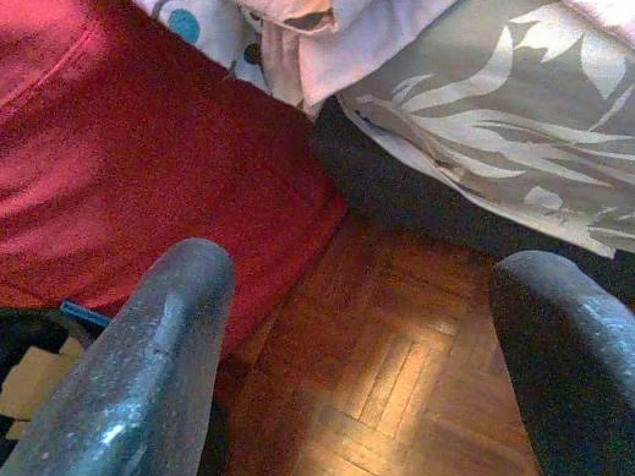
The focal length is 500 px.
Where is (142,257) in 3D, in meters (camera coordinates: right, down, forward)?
(-0.184, 0.021, 0.515)

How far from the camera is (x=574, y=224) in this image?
1.412 ft

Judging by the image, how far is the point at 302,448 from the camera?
0.653 meters

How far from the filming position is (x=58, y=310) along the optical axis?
485mm

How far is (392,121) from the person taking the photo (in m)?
0.449

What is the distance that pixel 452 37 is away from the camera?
324 millimetres

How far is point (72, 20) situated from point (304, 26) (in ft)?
0.635

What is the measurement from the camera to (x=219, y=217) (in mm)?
569

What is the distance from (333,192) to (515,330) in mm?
619

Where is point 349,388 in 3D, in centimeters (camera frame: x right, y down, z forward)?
(4.1, 20.3, 65.8)

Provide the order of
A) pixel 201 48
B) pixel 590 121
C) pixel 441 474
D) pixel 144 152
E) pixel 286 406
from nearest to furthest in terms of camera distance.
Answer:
pixel 590 121, pixel 201 48, pixel 144 152, pixel 441 474, pixel 286 406

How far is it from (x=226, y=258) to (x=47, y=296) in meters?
0.455

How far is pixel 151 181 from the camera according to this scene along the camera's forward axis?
0.489 meters

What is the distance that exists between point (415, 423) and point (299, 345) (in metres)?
0.194

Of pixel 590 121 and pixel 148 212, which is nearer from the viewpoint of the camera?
pixel 590 121

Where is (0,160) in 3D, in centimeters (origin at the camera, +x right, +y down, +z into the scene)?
(-24.3, -5.9, 37.7)

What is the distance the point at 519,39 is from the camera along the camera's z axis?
304 millimetres

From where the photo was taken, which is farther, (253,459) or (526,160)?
(253,459)

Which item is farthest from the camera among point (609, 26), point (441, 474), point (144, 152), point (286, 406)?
point (286, 406)

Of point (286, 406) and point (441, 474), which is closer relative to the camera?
point (441, 474)

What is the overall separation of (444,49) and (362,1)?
0.239ft

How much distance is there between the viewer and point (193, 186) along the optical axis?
20.77 inches

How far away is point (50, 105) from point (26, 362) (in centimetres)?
32.8
